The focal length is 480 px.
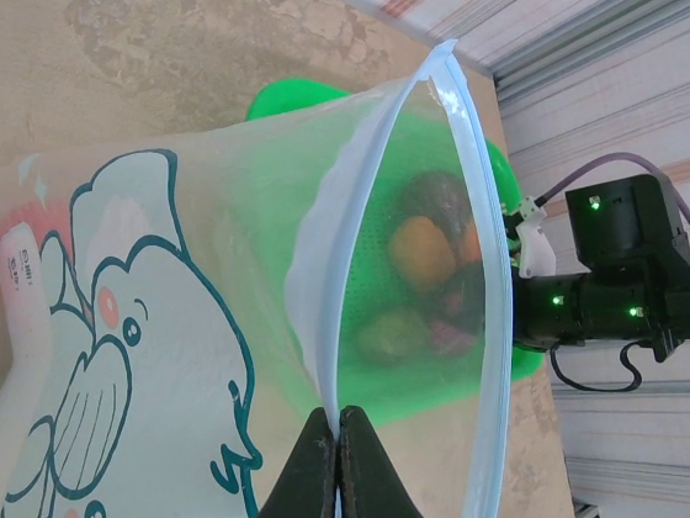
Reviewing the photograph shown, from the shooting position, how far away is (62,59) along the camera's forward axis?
1.127 feet

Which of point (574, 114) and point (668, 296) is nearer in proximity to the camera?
point (668, 296)

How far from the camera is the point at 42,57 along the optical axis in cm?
33.4

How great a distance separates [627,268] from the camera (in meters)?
0.36

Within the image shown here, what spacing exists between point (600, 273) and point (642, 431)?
0.47m

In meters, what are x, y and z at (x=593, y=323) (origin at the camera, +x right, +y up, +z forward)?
(0.195, -0.051, 0.382)

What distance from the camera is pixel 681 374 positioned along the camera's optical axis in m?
0.68

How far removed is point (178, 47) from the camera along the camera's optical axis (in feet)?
1.36

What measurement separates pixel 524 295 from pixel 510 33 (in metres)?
0.54

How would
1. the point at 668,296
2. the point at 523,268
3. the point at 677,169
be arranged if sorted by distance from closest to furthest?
1. the point at 668,296
2. the point at 523,268
3. the point at 677,169

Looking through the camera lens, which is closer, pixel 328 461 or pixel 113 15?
pixel 328 461

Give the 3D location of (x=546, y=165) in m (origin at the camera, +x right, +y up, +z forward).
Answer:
(0.343, 0.159, 0.829)

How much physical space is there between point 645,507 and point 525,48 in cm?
73.7

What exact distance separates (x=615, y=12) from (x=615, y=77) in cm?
9.2

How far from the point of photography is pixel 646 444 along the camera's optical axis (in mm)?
708

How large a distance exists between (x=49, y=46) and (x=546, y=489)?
75.4 centimetres

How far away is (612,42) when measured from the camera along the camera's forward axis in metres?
0.75

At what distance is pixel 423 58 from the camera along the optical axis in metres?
0.69

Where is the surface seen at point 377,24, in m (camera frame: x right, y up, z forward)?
(0.043, 0.308, 0.631)

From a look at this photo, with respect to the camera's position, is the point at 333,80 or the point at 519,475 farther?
the point at 519,475

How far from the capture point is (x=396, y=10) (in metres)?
0.68

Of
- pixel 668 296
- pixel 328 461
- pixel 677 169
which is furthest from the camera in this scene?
pixel 677 169

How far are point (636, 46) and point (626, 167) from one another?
0.18 meters
